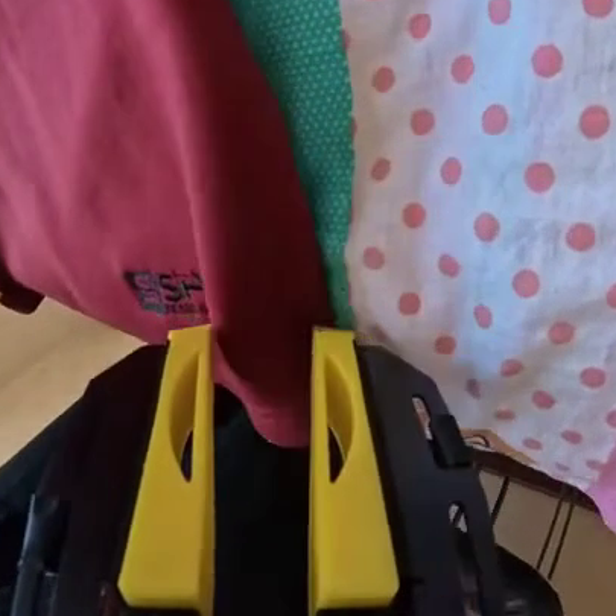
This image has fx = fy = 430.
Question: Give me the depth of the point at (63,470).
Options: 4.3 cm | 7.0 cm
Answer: 7.0 cm

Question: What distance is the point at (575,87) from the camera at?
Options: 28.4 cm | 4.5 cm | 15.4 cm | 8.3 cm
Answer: 8.3 cm

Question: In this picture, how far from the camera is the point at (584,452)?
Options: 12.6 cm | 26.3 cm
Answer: 12.6 cm

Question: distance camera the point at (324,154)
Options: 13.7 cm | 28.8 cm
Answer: 13.7 cm

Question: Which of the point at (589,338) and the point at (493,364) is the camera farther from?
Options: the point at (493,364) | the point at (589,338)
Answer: the point at (493,364)

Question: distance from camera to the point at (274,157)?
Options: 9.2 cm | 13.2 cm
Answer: 13.2 cm

